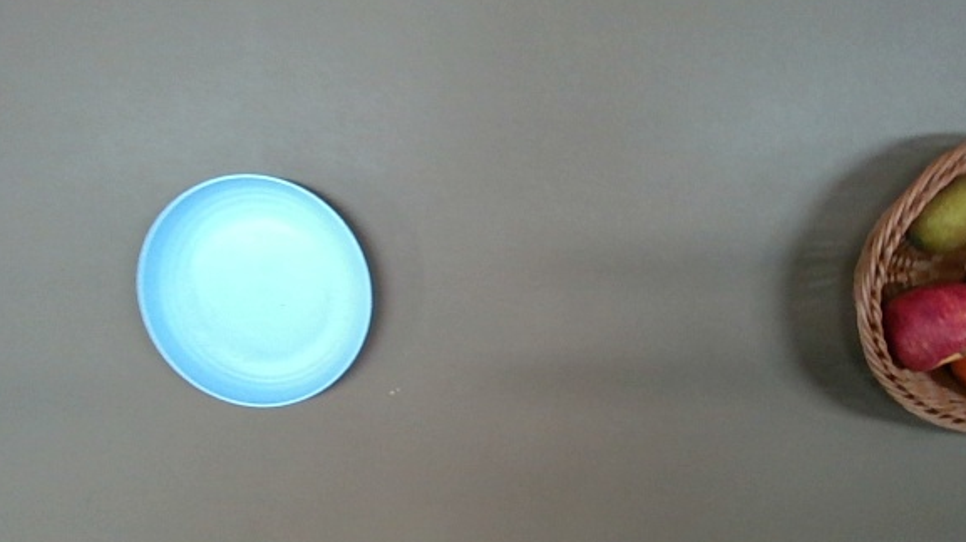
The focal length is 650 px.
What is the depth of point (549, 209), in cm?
54.9
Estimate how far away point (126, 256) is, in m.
0.565
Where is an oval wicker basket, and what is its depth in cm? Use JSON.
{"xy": [940, 398], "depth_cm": 53.2}
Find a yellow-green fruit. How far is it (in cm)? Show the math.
Location: (950, 223)
Edges: (946, 186), (946, 251)
Size in the image = 251 − 186 = 65 px
Physical size ≈ 4.9 cm
Distance from the camera = focal length × physical size ÷ size in the image = 650 × 4.9 ÷ 65 = 49.0 cm
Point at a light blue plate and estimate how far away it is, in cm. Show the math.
Location: (255, 281)
Edges: (169, 205), (339, 375)
Size in the image = √((339 − 169)² + (375 − 205)²) = 240 px
Physical size ≈ 19.8 cm
Distance from the camera = focal length × physical size ÷ size in the image = 650 × 19.8 ÷ 240 = 53.6 cm
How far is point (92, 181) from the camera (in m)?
0.549
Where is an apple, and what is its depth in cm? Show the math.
Location: (931, 323)
Edges: (926, 285), (948, 362)
Size in the image = √((948 − 926)² + (362 − 285)²) = 80 px
Physical size ≈ 6.1 cm
Distance from the camera = focal length × physical size ÷ size in the image = 650 × 6.1 ÷ 80 = 49.6 cm
